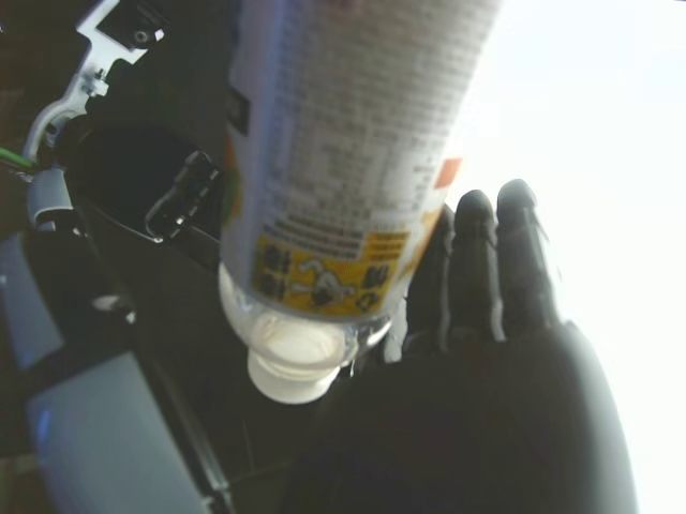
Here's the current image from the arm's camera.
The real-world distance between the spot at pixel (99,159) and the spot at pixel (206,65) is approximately 3 inches.
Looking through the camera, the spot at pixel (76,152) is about 8 inches away.
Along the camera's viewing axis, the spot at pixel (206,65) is 8 inches out.
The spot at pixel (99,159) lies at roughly 8 inches from the camera.
